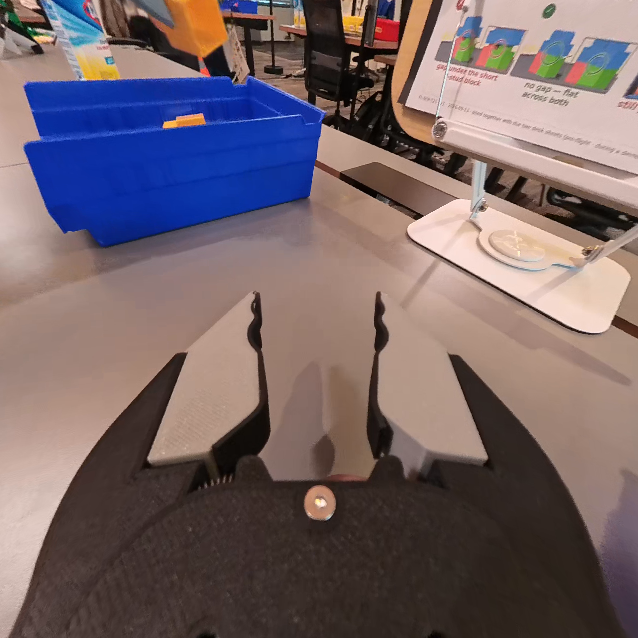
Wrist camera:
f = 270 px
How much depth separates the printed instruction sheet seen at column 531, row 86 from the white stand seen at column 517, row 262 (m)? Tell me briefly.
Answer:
Roughly 0.113 m farther from the camera.
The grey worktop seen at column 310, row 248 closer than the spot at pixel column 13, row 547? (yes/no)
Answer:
No
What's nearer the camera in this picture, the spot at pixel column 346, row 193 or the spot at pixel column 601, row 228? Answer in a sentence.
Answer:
Pretty sure it's the spot at pixel column 346, row 193.
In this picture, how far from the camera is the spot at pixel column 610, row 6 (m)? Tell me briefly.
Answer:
Roughly 0.159 m.
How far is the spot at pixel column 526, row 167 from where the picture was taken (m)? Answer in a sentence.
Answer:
The depth is 0.198 m.
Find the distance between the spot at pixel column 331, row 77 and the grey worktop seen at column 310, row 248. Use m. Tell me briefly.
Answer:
Best guess: 2.866 m.
